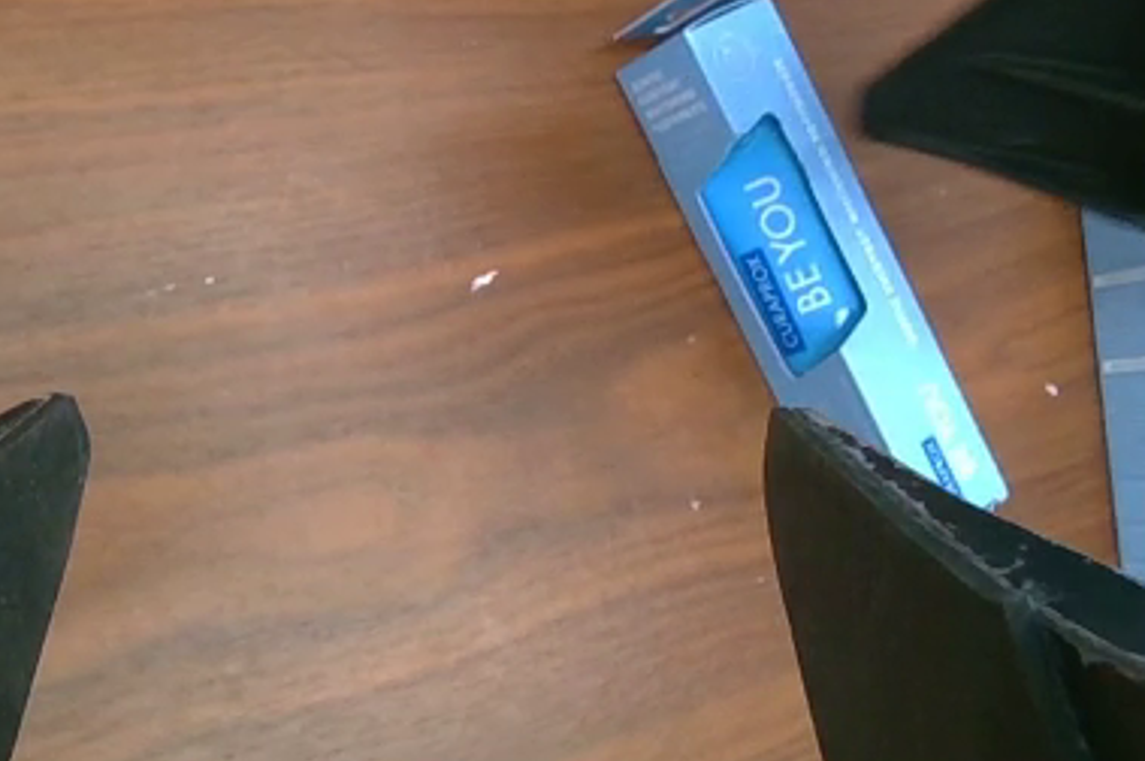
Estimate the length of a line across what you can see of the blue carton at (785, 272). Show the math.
Physical size ≈ 4.8 cm
Edge pixels: (729, 300), (881, 226)
Size in pixels = √((881 - 729)² + (300 - 226)²) = 169 px
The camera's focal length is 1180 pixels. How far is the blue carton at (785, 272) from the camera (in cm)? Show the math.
Distance from the camera = focal length · physical size / size in pixels = 1180 · 4.8 / 169 = 33.5 cm
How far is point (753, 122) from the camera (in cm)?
31.9
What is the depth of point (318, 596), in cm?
28.4
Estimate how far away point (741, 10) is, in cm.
32.3
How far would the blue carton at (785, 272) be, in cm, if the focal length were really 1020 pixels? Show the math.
Distance from the camera = focal length · physical size / size in pixels = 1020 · 4.8 / 169 = 29.0 cm
